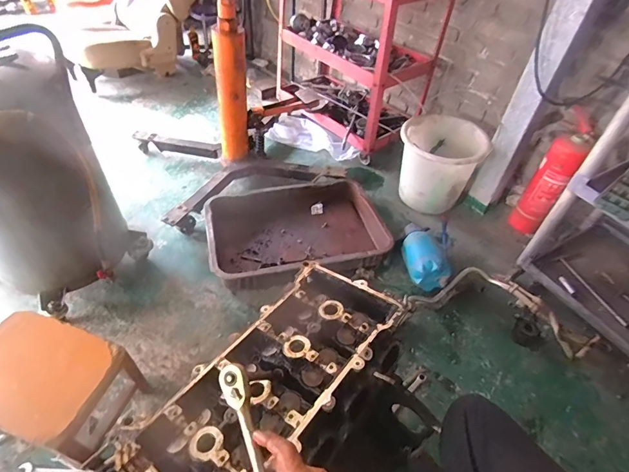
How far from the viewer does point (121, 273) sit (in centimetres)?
111.8

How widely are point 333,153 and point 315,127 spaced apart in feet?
0.677

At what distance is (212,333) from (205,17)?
178.2 centimetres

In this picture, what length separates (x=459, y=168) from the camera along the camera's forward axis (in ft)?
4.408

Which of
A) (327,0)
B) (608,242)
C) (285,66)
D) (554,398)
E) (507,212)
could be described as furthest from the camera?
(285,66)

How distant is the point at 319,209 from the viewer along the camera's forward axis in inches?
60.27

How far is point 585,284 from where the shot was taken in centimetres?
123.3

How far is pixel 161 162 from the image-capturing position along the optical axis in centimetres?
164.8

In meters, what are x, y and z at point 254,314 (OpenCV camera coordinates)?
(-0.194, 0.251, 1.216)

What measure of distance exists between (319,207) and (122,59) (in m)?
1.491

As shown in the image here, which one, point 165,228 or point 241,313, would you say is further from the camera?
point 165,228

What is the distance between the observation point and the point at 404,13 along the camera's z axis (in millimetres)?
1663

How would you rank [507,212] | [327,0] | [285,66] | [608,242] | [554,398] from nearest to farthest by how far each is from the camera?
1. [554,398]
2. [608,242]
3. [507,212]
4. [327,0]
5. [285,66]

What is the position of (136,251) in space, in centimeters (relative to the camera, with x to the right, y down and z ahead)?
(-57.8, 4.9, 123.2)

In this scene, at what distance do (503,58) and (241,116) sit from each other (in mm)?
1049

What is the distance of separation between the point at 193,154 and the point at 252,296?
739 mm

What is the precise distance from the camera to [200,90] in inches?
95.84

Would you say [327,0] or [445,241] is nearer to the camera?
[445,241]

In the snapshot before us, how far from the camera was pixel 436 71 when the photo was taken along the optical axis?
5.428 ft

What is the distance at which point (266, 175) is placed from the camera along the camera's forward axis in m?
1.528

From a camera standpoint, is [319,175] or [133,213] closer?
[133,213]

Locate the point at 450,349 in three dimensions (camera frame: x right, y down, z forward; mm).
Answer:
(422, 350, 1171)

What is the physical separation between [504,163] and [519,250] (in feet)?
1.099
